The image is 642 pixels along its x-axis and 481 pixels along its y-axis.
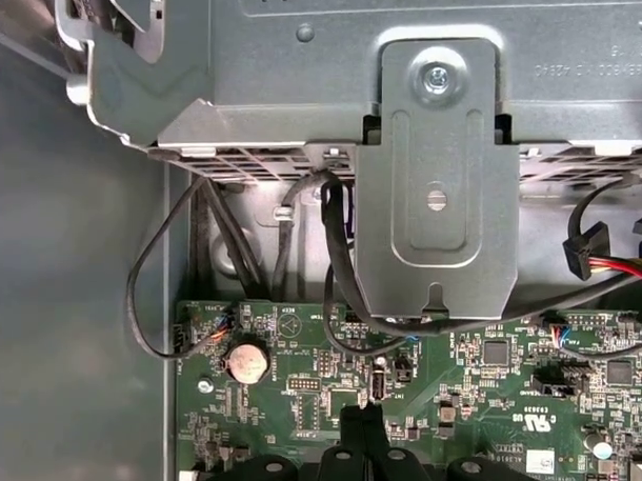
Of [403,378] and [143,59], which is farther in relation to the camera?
[403,378]

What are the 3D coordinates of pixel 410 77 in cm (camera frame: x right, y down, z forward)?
(2.7, -4.8, 12.4)

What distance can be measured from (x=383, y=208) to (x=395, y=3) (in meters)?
0.062

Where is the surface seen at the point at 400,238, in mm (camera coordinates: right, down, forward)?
(24, -1, 124)

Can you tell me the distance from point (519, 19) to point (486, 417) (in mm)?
173

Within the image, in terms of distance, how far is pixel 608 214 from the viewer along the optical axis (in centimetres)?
20.8

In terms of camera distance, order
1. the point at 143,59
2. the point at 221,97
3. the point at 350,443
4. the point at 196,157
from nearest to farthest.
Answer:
the point at 143,59 → the point at 350,443 → the point at 221,97 → the point at 196,157

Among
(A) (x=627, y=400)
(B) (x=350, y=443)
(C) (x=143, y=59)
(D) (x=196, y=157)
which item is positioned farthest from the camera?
(A) (x=627, y=400)

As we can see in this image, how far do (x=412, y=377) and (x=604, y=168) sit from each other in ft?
0.408

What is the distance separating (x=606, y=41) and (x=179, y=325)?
203 mm

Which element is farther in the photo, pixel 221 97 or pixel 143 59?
pixel 221 97

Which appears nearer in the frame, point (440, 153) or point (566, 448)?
point (440, 153)

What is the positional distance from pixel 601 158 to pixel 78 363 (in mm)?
198

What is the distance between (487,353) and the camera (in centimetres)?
20.1

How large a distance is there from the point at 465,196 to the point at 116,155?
0.134m

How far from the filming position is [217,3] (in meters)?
0.128

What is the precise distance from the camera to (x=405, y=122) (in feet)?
0.407

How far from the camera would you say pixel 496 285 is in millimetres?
123

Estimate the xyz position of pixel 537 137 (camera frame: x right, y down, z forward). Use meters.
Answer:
(0.064, -0.031, 0.123)

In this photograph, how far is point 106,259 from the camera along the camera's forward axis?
0.162m

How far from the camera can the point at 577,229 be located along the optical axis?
0.612 ft

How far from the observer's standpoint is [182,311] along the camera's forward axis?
0.215 metres

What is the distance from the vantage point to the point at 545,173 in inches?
7.00
